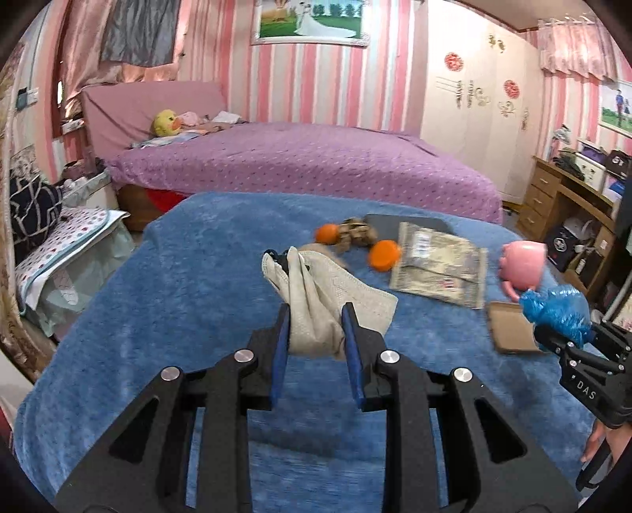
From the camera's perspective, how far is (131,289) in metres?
0.226

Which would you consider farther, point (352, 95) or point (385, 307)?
point (352, 95)

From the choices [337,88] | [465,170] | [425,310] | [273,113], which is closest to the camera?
[425,310]

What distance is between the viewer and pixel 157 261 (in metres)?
0.270

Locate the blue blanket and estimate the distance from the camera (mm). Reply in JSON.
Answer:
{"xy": [166, 300], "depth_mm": 225}

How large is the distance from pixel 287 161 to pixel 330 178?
183mm

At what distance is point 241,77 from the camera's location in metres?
2.287

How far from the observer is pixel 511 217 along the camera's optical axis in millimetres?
1956

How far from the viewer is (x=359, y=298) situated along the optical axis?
0.159m

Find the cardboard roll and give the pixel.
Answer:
(316, 248)

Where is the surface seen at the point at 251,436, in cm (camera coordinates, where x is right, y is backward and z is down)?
(-4.5, -13.0, 13.0)

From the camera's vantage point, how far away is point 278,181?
3.136 feet

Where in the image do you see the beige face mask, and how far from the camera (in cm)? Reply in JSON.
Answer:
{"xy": [316, 300], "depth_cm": 12.2}

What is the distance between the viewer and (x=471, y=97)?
1.668 meters

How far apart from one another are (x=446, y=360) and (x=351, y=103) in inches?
112.81

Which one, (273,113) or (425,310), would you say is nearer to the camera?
(425,310)

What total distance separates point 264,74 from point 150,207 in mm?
2205

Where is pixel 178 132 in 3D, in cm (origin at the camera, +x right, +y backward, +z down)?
(-105.4, -150.1, -91.3)

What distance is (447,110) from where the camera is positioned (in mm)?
1799

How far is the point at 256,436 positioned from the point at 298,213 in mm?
323
